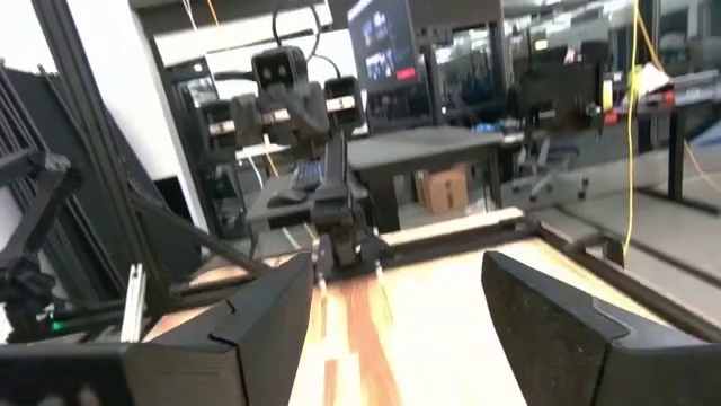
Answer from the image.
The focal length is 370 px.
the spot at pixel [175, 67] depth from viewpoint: 323.2 centimeters
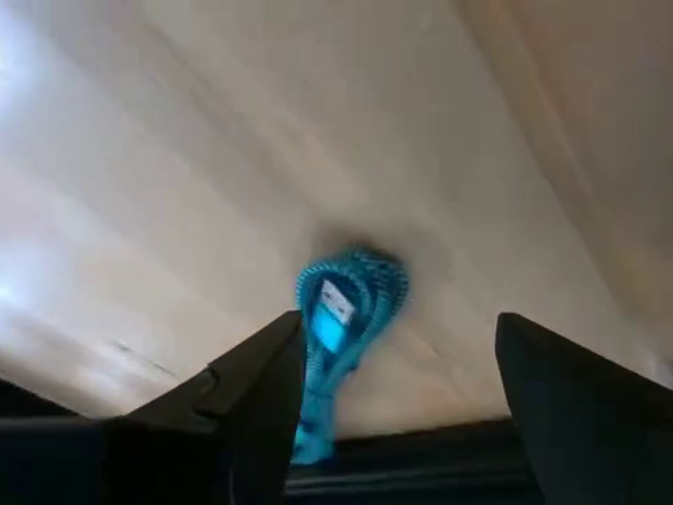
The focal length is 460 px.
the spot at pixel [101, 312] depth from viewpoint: 19.9 centimeters
